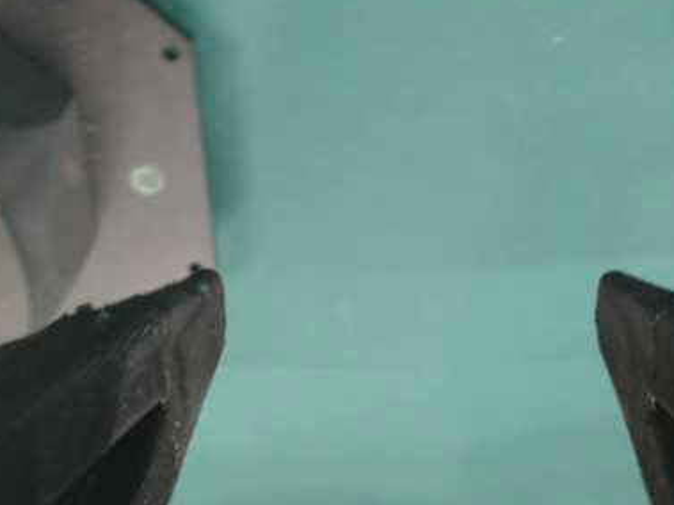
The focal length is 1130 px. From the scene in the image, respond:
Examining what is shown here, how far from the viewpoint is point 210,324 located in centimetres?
16.7

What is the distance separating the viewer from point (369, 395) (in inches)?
17.67

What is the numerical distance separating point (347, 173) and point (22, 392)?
0.294m

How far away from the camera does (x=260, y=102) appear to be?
38.9 centimetres

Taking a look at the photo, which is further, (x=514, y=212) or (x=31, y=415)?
(x=514, y=212)

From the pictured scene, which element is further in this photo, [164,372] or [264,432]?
[264,432]

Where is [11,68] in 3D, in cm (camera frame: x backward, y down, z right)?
(-37.8, -6.0, -10.7)

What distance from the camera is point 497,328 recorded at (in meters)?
0.432

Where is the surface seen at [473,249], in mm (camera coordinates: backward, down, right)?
(-416, -1, 50)

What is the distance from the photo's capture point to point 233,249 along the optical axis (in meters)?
0.417

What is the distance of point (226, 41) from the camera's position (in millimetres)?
379

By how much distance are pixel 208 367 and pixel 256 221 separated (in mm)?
250

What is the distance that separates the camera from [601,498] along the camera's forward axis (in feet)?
1.553

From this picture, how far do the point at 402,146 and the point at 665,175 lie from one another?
9.5 cm

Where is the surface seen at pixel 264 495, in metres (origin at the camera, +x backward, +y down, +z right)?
(-0.475, 0.101, -0.030)

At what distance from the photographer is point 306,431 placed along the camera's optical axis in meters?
0.458

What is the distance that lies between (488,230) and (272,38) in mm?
104

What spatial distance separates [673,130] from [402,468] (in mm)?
177

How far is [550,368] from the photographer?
17.38 inches

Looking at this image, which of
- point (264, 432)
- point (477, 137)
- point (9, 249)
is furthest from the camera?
point (264, 432)

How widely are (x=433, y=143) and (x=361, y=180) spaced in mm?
29

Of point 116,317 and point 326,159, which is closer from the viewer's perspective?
point 116,317

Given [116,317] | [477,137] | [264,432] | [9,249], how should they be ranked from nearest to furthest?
[116,317] < [9,249] < [477,137] < [264,432]
